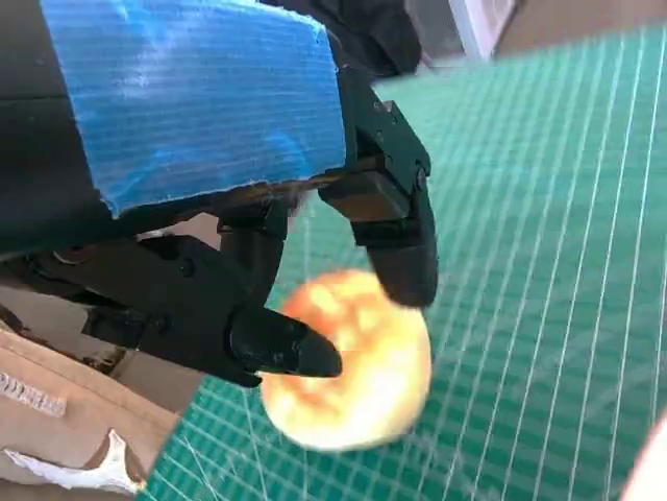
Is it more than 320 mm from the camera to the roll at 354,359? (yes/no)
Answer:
No
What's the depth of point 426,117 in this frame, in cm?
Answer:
About 29.9 cm from the camera.
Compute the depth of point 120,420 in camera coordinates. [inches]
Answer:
24.8 in, roughly.
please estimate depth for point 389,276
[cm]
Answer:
Its depth is about 14.2 cm.
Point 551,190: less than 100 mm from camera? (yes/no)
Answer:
No
